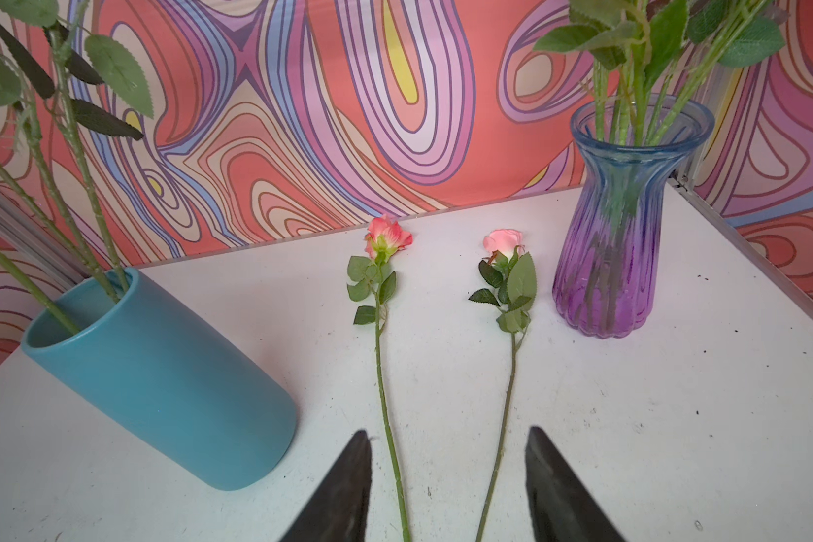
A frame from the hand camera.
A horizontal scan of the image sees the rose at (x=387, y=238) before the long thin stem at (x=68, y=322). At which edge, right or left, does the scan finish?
left

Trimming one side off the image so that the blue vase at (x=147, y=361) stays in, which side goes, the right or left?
right

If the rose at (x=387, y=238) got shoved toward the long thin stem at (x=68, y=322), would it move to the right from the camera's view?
no

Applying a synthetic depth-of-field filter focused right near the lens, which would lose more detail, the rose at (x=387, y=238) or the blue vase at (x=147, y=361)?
the rose

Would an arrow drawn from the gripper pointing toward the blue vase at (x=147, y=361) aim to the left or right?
left

